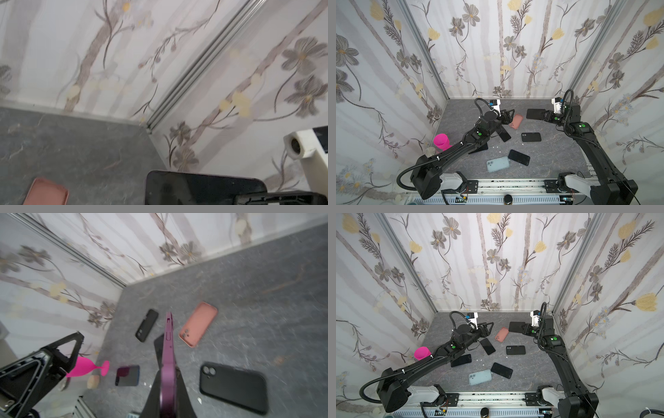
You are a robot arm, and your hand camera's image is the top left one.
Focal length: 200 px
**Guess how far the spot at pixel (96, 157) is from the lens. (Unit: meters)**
0.526 m

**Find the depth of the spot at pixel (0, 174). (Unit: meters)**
0.334 m

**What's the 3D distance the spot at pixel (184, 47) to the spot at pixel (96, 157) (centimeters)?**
44.8 cm

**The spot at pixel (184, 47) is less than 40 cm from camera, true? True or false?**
False

